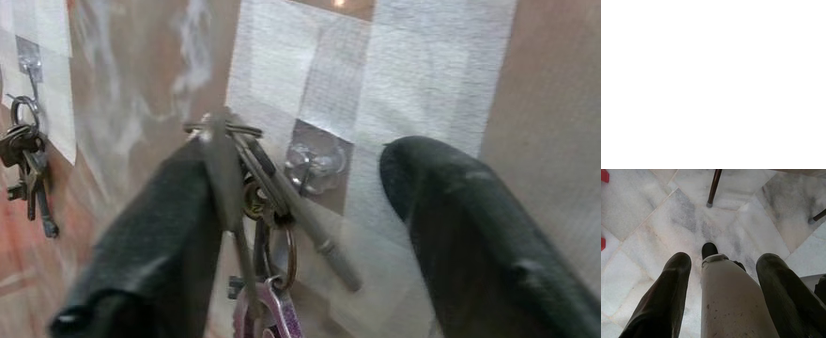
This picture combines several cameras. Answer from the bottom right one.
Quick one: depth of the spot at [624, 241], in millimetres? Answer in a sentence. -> Seen from the camera, the spot at [624, 241] lies at a depth of 596 mm.
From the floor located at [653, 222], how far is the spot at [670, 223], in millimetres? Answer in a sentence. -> The floor located at [653, 222] and the spot at [670, 223] are 69 mm apart.
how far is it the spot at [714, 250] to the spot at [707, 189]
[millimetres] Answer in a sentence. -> The distance of the spot at [714, 250] from the spot at [707, 189] is about 262 mm.
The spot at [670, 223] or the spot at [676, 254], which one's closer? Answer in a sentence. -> For the spot at [676, 254] versus the spot at [670, 223], closer to the camera is the spot at [676, 254].
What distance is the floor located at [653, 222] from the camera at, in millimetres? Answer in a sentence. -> Judging by eye, the floor located at [653, 222] is 599 mm from the camera.
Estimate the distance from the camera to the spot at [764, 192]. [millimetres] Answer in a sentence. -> The camera sees the spot at [764, 192] at a depth of 620 mm.
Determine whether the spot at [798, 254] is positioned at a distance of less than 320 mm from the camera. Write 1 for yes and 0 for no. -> 0
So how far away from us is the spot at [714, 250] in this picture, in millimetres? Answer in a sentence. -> The spot at [714, 250] sits 587 mm from the camera.
